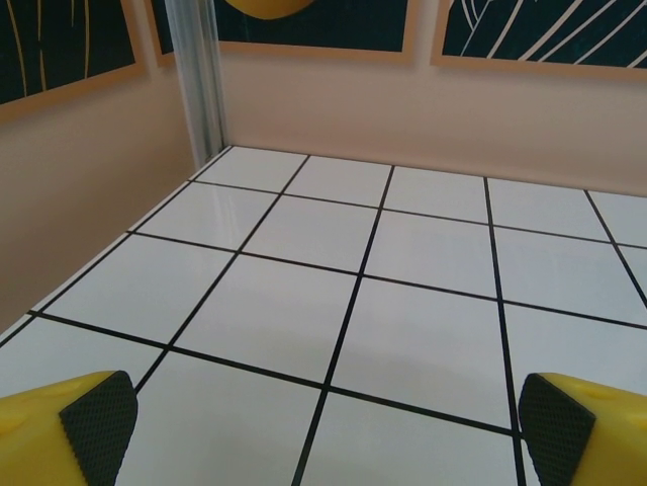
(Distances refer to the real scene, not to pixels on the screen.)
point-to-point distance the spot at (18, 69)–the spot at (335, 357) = 30 cm.
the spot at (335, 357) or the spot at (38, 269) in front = The spot at (335, 357).
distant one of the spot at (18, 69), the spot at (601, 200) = The spot at (601, 200).
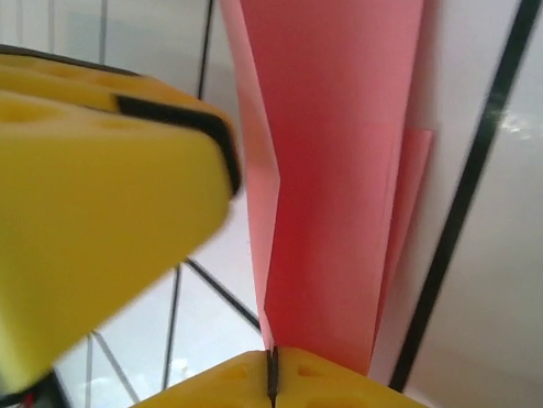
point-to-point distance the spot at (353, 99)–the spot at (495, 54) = 3 cm.
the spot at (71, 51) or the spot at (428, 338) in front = The spot at (428, 338).
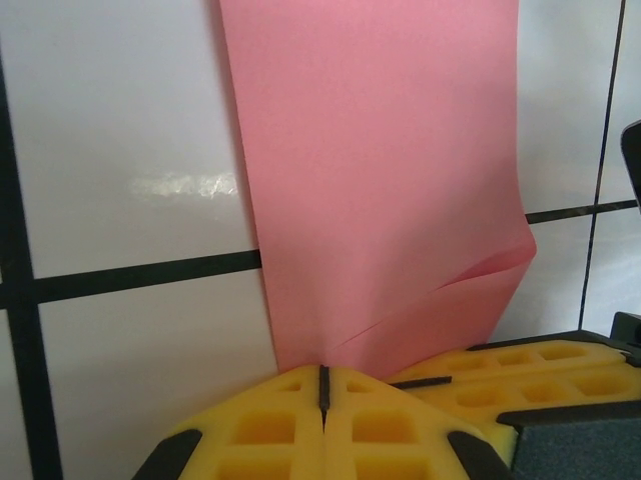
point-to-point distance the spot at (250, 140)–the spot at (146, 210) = 2 cm.
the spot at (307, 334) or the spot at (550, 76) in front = The spot at (307, 334).
